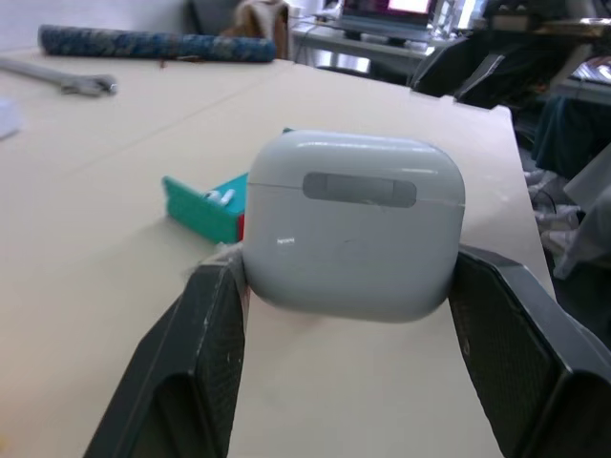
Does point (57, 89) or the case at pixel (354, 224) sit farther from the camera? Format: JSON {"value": "point (57, 89)"}
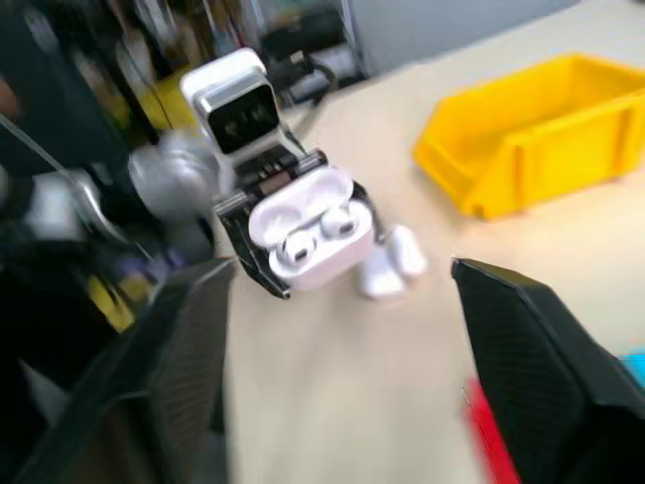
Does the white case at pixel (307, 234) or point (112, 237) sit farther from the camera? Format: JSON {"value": "point (112, 237)"}
